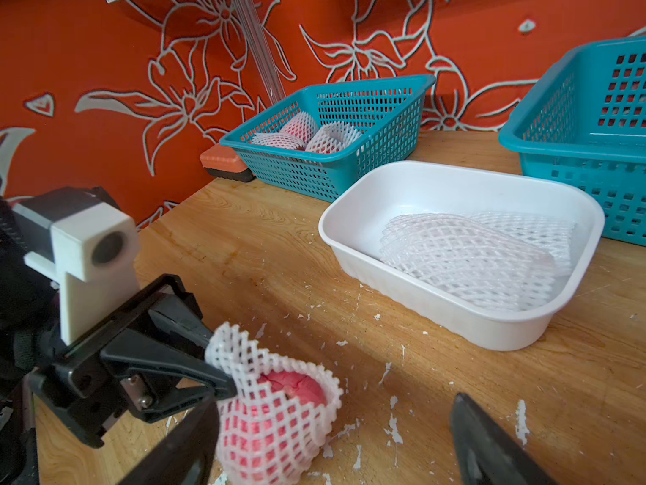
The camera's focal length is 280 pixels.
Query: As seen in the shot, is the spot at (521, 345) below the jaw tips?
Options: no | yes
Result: no
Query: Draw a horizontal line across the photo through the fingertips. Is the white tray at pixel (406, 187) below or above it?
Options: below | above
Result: above
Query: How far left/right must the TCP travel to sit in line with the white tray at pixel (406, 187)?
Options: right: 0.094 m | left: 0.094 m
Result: right: 0.094 m
